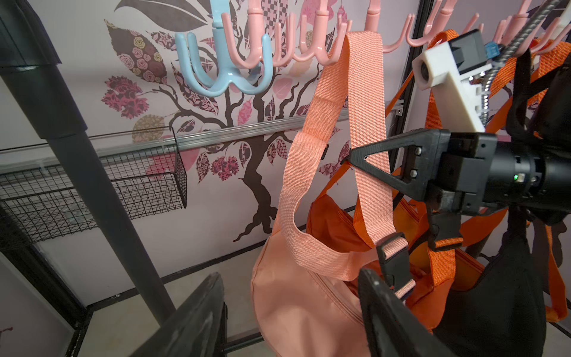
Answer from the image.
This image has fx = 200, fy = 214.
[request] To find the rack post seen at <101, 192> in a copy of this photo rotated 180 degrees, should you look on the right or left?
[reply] right
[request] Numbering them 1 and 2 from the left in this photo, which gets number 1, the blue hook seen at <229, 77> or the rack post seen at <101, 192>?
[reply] the rack post
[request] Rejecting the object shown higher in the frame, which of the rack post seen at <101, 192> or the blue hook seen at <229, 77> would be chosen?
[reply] the rack post
